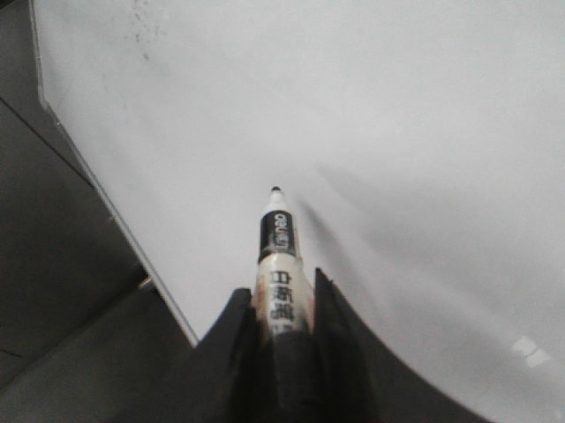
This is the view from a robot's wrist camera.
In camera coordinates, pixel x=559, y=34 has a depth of 13.0 cm.
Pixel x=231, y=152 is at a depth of 28.9 cm.
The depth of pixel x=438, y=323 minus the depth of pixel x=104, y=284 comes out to -99.0 cm.
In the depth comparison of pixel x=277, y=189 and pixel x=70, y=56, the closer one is pixel x=277, y=189.
